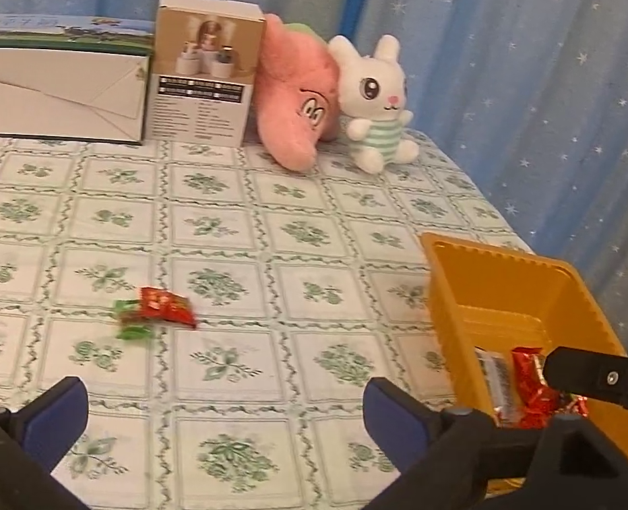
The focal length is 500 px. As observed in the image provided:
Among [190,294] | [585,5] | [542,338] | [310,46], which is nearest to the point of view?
[190,294]

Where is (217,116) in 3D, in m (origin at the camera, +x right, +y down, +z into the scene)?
(-0.124, -0.186, 0.646)

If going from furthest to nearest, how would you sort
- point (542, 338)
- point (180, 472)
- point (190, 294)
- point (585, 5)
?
1. point (585, 5)
2. point (542, 338)
3. point (190, 294)
4. point (180, 472)

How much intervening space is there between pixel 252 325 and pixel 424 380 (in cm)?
16.1

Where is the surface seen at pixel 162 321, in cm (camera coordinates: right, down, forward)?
(-12.4, 5.5, 40.2)

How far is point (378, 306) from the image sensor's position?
0.494 metres

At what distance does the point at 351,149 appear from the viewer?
71.5 centimetres

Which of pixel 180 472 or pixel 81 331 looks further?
pixel 81 331

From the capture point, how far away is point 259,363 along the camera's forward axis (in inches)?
15.65

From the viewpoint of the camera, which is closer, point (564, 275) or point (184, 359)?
point (184, 359)

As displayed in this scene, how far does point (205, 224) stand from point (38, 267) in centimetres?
18.0

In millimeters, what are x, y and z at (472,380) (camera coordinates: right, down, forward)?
(122, 93, 359)

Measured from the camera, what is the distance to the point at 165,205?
20.77 inches

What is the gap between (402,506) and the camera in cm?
6.8

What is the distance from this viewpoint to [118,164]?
1.851 feet

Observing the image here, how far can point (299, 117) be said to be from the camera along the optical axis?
2.164 feet

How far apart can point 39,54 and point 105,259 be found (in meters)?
0.291

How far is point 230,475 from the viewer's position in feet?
1.023

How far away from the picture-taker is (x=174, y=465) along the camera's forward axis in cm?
30.4

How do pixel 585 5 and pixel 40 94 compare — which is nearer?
pixel 40 94

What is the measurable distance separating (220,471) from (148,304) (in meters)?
0.152

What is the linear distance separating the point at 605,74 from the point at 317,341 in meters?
0.878

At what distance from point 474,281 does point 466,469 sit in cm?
46.7
